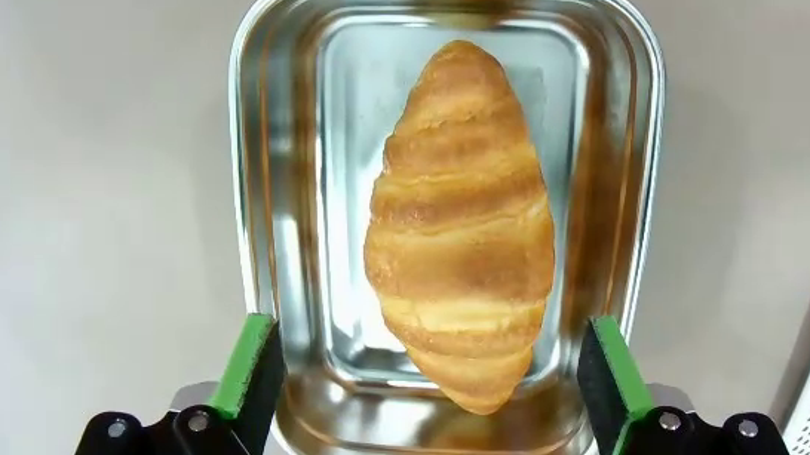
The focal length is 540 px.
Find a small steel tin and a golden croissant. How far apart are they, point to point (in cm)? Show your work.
Small steel tin: pixel (252, 166), depth ~ 16.7 cm
Golden croissant: pixel (460, 224), depth ~ 16.7 cm
Difference across the image ~ 6.9 cm
Depth difference = 16.7 - 16.7 = 0.0 cm
Distance = sqrt(difference across the image**2 + depth difference**2) = sqrt(6.9**2 + 0.0**2) = 6.9 cm
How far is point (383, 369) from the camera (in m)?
0.232
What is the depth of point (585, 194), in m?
0.200
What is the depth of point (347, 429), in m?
0.205
